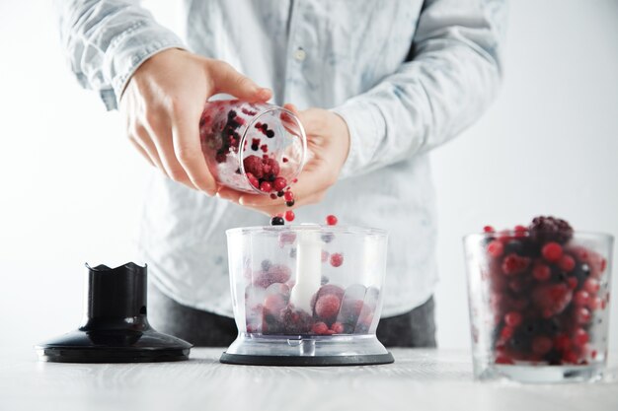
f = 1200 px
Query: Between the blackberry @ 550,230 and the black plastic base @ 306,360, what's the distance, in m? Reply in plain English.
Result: Straight-line distance, the blackberry @ 550,230 to the black plastic base @ 306,360: 0.213 m.
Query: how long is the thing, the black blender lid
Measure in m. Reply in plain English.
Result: The maximum extent of the black blender lid is roughly 0.117 m.
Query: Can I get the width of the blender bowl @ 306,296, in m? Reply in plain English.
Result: Measured across, the blender bowl @ 306,296 comes to 0.107 m.
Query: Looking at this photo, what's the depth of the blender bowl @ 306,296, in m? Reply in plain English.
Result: The depth of the blender bowl @ 306,296 is 0.860 m.
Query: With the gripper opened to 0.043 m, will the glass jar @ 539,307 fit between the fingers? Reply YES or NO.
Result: NO
